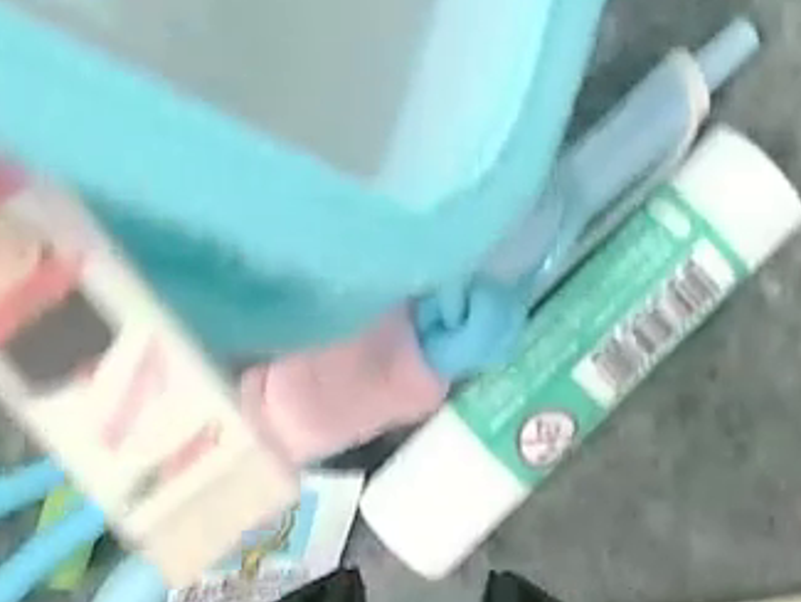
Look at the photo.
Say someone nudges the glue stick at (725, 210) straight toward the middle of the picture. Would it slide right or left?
left
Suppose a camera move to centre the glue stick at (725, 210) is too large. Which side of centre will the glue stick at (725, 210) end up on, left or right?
left
